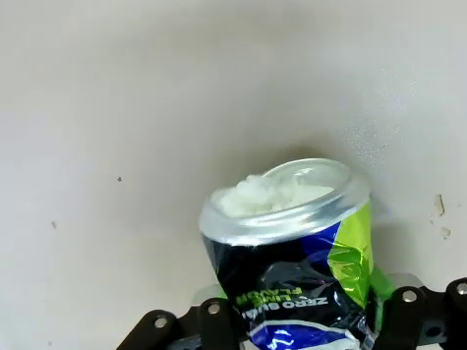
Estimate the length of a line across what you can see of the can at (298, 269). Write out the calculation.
Real size: about 5.0 cm
Opposite edges: (216, 273), (372, 266)
Size in the image = sqrt((372 - 216)^2 + (273 - 266)^2) = 156 px
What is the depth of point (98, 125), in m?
0.146
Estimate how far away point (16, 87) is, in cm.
14.1
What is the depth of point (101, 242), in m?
0.160
